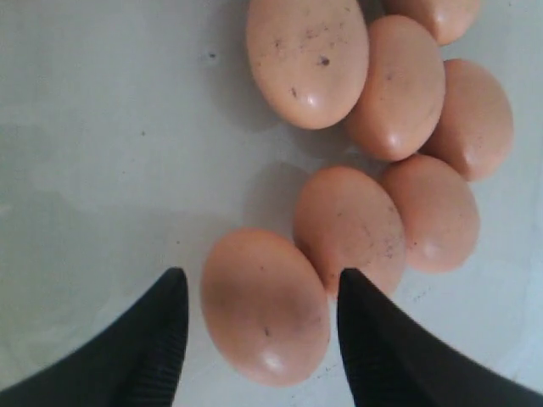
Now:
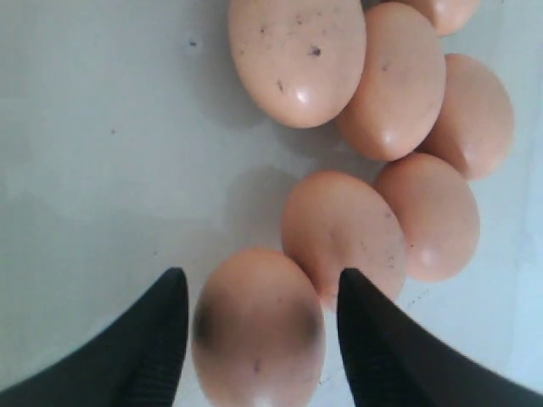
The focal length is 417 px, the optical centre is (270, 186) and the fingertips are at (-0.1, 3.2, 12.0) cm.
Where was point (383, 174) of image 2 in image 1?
[388, 172]
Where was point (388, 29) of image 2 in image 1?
[391, 41]
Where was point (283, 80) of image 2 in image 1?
[296, 88]
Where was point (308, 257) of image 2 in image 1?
[316, 245]
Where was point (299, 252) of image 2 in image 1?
[306, 241]
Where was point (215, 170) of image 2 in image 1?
[233, 167]
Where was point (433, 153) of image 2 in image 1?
[434, 155]
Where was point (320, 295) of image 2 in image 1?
[324, 282]
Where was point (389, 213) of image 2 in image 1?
[391, 207]
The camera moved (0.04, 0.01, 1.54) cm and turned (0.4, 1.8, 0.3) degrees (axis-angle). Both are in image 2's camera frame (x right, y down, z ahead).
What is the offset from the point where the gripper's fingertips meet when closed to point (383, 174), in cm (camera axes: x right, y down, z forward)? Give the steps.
Match in image 1: (388, 172)
Lens distortion: small
With the camera's turn undone = (388, 172) rotated by (-0.4, -1.8, -0.3) degrees = (374, 174)
Parallax in x = 374 − 383 = -9 px, too small to triangulate
Depth ≈ 16.5 cm
Right of the camera = (x − centre x) × depth ÷ focal length = (383 − 270) × 16.5 ÷ 417 = 4.5 cm
Down from the camera = (y − centre y) × depth ÷ focal length = (174 − 186) × 16.5 ÷ 417 = -0.5 cm
From the fingertips = (right, down, depth) − fingertips = (4.5, -0.5, 16.5) − (-0.1, 3.2, 12.0) = (4.6, -3.7, 4.5) cm
Between the fingers? no
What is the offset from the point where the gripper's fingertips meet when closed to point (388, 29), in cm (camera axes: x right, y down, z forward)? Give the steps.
Match in image 1: (391, 41)
Lens distortion: small
With the camera's turn undone = (391, 41) rotated by (-0.4, -1.8, -0.3) degrees = (376, 45)
Parallax in y = 45 − 29 = 16 px
Pixels from centre = 45 − 186 = -141 px
Depth = (focal length × move down − pixels from centre × move ahead) ÷ parallax = (417 × 0.01 − (-141) × 1.54) ÷ 16 = (4.17 − (-217.14)) ÷ 16 = 221.31 ÷ 16 = 13.8 cm
Right of the camera = (x − centre x) × depth ÷ focal length = (388 − 270) × 13.8 ÷ 417 = 3.9 cm
Down from the camera = (y − centre y) × depth ÷ focal length = (29 − 186) × 13.8 ÷ 417 = -5.2 cm
From the fingertips = (right, down, depth) − fingertips = (3.9, -5.2, 13.8) − (-0.1, 3.2, 12.0) = (4.0, -8.4, 1.8) cm
Between the fingers? no
